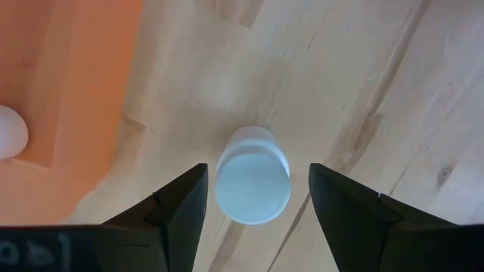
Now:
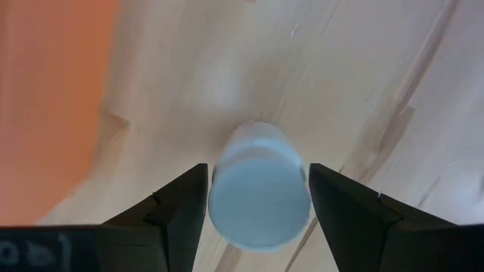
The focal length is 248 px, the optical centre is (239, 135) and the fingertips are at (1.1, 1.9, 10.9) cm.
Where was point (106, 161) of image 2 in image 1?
[123, 161]
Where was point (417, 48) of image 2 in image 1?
[383, 66]
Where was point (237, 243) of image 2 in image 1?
[240, 220]
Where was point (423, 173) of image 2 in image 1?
[391, 167]
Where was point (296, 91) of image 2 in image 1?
[285, 100]
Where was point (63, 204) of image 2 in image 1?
[86, 200]
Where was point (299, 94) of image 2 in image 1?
[288, 102]
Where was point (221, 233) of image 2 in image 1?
[226, 213]
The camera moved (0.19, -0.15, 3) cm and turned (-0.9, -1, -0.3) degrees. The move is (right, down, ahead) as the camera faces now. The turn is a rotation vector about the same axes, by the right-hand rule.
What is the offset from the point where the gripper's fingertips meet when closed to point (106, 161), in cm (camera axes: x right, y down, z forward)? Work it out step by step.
Match in image 1: (123, 161)
Lens distortion: small
Without the rotation = (123, 161) rotated by (0.9, 1, 0.3) degrees = (128, 156)
Parallax in x = 128 − 106 = 22 px
Pixels from centre = 128 − 239 = -111 px
Depth = (focal length × move right − pixels from centre × move ahead) / parallax = (248 × 0.19 − (-111) × 3) / 22 = (47.12 − (-333)) / 22 = 380.12 / 22 = 17.3 cm
Right of the camera = (x − centre x) × depth / focal length = (106 − 239) × 17.3 / 248 = -9.3 cm
Down from the camera = (y − centre y) × depth / focal length = (161 − 135) × 17.3 / 248 = 1.8 cm
Offset = (right, down, depth) − fingertips = (-9.3, 1.8, 17.3) − (1.1, 1.9, 10.9) = (-10.4, -0.1, 6.4) cm
Between the fingers? no
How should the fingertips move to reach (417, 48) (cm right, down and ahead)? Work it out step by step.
Match in image 1: (383, 66)
Lens distortion: small
Without the rotation = (383, 66) rotated by (0.9, 1, 0.3) degrees = (390, 62)
Parallax in x = 390 − 417 = -27 px
Pixels from centre = 390 − 239 = 151 px
Depth = (focal length × move right − pixels from centre × move ahead) / parallax = (248 × 0.19 − 151 × 3) / (-27) = (47.12 − 453) / (-27) = -405.88 / (-27) = 15.0 cm
Right of the camera ≈ 11.0 cm
Down from the camera ≈ -5.3 cm
Offset = (right, down, depth) − fingertips = (11.0, -5.3, 15.0) − (1.1, 1.9, 10.9) = (9.9, -7.2, 4.1) cm
Between the fingers? no
